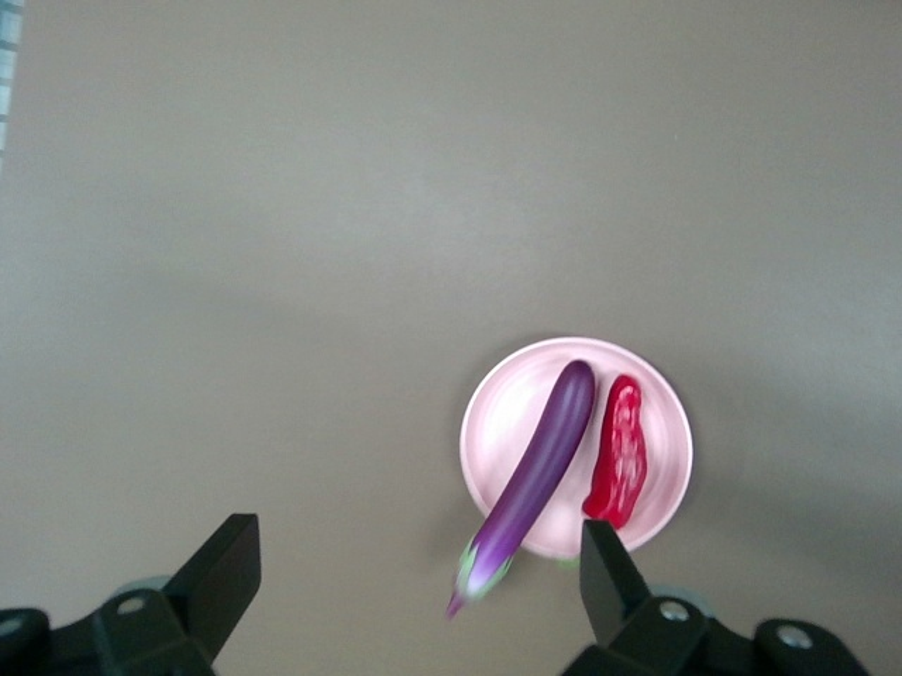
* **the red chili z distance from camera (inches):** 17.7
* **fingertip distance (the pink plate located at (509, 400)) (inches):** 13.5
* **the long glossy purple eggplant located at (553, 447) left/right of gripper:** right
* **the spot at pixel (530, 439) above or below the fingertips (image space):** above
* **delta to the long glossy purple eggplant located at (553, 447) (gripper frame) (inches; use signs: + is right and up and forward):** 3.5, -1.8, 11.0
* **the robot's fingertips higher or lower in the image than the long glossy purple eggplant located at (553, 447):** lower
